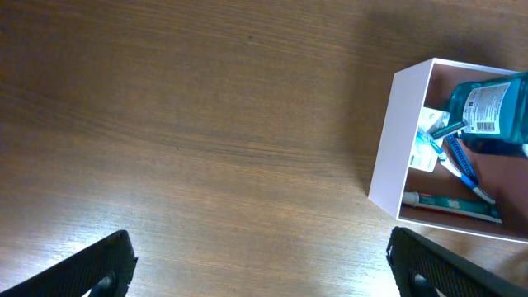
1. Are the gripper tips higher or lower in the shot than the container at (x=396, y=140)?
lower
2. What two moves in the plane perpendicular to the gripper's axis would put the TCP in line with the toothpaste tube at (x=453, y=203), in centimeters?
right: 27.8 centimeters and down: 17.1 centimeters
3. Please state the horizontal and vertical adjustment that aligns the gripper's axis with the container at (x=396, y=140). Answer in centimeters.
right: 17.1 centimeters and down: 7.0 centimeters
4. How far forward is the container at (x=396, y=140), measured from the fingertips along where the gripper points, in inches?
~9.7 inches
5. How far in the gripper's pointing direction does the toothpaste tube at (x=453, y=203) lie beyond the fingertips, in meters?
~0.246 meters
